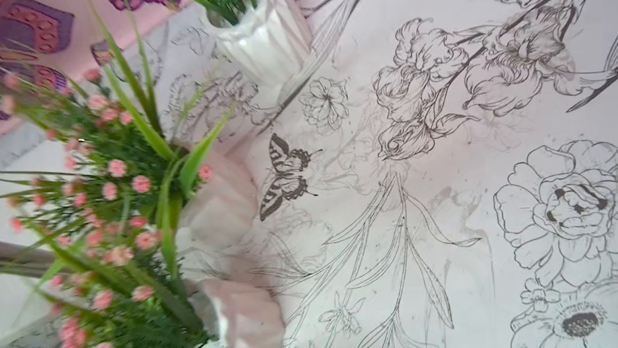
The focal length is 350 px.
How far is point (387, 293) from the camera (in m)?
0.30
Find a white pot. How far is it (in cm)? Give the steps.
Location: (268, 44)
Opposite edges: (228, 57), (296, 3)
Size in pixels = √((296 − 228)² + (57 − 3)²) = 87 px
Actual size ≈ 8.6 cm
Depth = focal length × actual size ÷ size in pixels = 350 × 8.6 ÷ 87 = 34.6 cm
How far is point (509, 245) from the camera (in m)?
0.28
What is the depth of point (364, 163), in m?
0.34
